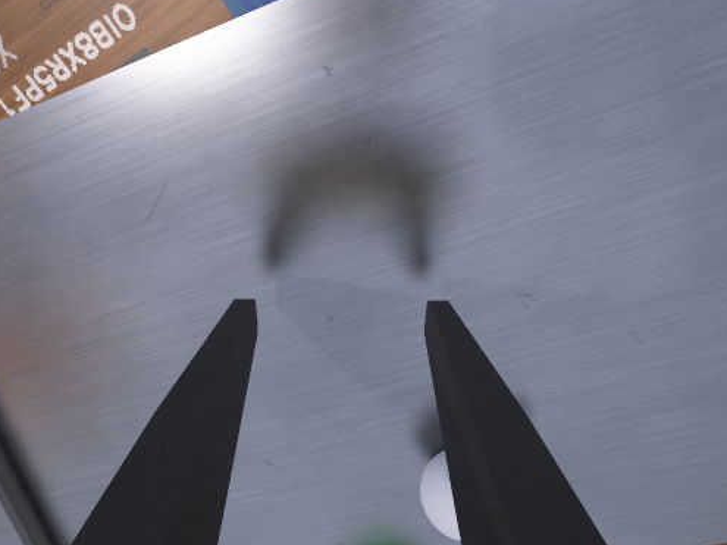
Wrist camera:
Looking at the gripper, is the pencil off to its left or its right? left
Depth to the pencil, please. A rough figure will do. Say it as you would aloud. sixteen centimetres
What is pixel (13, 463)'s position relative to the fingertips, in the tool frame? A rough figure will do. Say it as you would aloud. left by eleven centimetres, down by eight centimetres and forward by one centimetre
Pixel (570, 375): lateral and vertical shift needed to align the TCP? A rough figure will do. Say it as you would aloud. right by seven centimetres and down by three centimetres
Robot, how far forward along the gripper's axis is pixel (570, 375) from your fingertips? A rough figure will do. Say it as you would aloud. one centimetre
